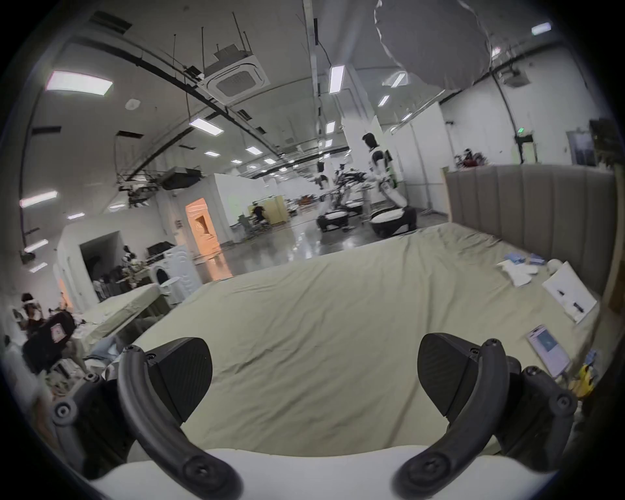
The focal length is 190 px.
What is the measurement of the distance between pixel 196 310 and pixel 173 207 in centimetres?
794.1

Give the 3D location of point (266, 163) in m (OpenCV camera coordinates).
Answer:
(-2.116, -4.013, 7.822)

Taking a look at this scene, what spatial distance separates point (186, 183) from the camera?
6014 millimetres

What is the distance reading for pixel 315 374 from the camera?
1.195 feet

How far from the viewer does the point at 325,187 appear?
12.654 ft

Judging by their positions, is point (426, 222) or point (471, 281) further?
point (426, 222)

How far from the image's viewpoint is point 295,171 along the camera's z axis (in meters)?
7.750

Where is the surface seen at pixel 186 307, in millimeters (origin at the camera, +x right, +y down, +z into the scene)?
(-801, 365, 967)

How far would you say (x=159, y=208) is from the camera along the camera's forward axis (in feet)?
19.261

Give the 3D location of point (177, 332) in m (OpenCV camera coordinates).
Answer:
(-0.656, 0.398, 0.689)

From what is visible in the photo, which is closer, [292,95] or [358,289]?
[358,289]

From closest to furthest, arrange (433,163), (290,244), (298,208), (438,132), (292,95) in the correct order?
(438,132)
(433,163)
(290,244)
(292,95)
(298,208)

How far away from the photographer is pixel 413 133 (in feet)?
8.613

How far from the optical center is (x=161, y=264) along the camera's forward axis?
84.98 inches

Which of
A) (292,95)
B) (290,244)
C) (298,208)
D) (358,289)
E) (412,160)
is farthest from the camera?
(298,208)

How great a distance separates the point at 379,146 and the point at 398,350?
2.741 m

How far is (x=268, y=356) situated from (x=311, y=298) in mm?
308

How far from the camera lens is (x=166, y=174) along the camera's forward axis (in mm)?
4886

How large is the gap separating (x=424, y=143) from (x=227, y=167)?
27.155 ft

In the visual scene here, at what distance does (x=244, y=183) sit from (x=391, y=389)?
29.998 ft

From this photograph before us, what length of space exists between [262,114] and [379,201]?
19.165ft

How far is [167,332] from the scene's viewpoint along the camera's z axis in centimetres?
69.6

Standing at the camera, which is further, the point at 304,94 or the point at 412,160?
the point at 304,94
